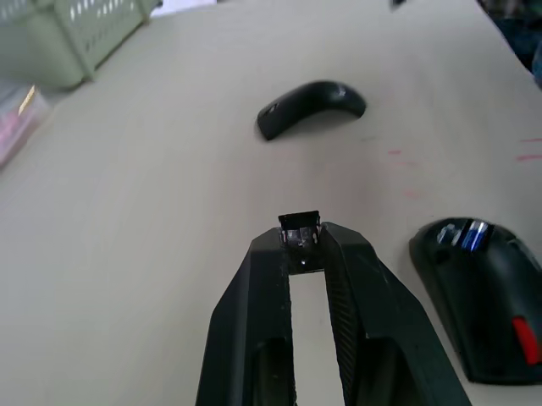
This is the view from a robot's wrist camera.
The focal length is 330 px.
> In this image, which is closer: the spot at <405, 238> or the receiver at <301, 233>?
receiver at <301, 233>
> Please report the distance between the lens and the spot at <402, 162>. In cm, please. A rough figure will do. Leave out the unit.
28
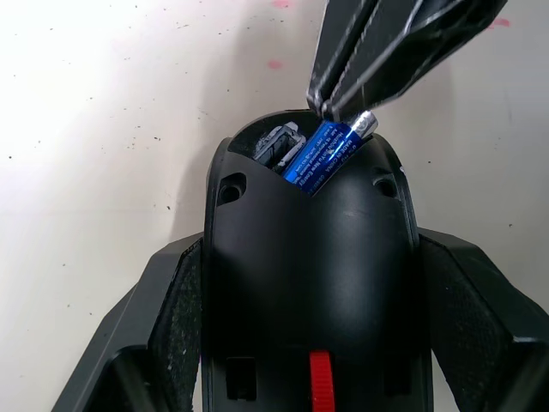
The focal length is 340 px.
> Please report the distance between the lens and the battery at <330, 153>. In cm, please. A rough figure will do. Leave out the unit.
9
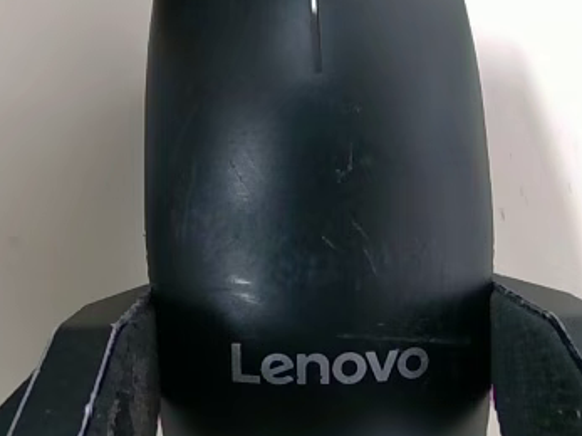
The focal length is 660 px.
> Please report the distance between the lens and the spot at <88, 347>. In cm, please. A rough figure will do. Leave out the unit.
7
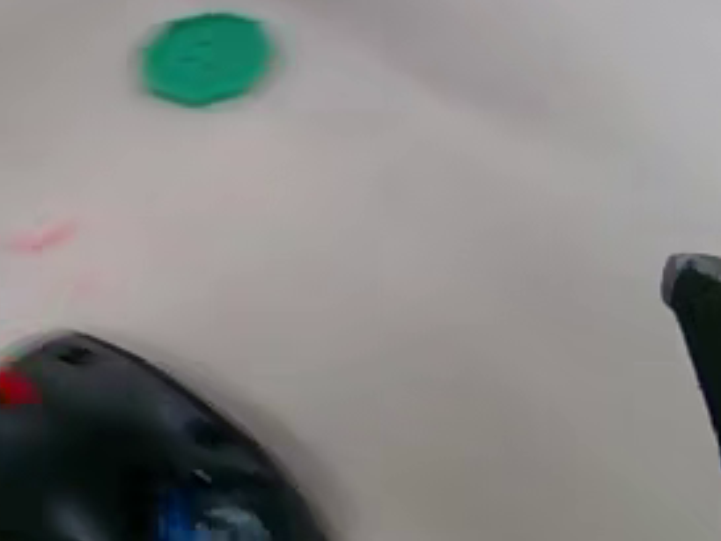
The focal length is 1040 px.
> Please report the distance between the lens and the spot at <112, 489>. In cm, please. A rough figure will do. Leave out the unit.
22
